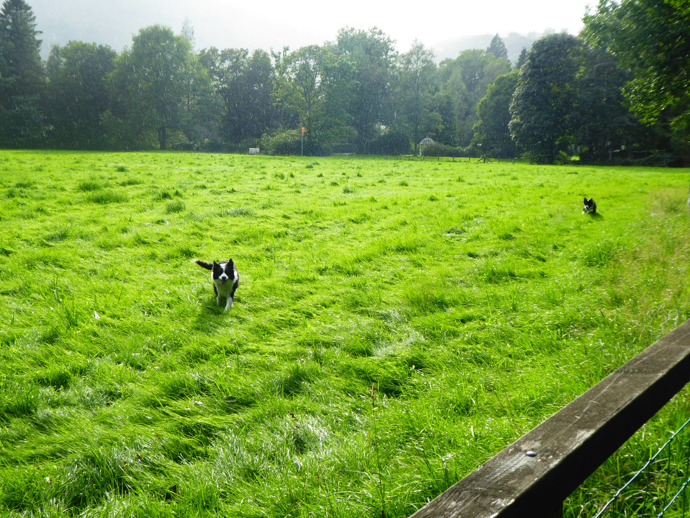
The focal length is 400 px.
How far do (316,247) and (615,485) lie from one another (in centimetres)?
693

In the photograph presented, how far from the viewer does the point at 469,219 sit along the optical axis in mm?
11375

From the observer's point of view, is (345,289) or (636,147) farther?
(636,147)

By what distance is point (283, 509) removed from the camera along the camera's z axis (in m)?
2.36

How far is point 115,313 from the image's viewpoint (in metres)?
5.41

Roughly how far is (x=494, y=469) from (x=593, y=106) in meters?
49.4

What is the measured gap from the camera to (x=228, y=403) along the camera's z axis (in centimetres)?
362

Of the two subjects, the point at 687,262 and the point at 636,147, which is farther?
the point at 636,147

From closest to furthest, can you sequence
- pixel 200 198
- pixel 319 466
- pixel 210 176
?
pixel 319 466 < pixel 200 198 < pixel 210 176

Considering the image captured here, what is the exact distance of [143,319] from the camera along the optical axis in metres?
5.25

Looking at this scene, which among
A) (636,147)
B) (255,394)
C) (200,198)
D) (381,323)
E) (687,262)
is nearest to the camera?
(255,394)

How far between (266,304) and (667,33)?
785 inches

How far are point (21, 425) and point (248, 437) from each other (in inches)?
76.0

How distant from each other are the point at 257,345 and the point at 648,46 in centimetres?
2112

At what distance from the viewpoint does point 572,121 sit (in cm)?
4181

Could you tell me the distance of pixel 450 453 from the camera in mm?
2645

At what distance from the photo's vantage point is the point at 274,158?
35938 millimetres

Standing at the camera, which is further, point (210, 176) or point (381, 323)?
point (210, 176)

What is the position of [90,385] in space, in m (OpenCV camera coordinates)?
(-2.48, 1.23, 3.87)

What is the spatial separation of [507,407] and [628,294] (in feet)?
10.4

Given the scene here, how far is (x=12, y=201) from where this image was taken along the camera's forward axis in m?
11.7

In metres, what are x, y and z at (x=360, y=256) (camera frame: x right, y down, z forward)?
(0.31, -0.05, 7.92)

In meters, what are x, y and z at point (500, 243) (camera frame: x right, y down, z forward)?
(3.47, -0.35, 8.86)
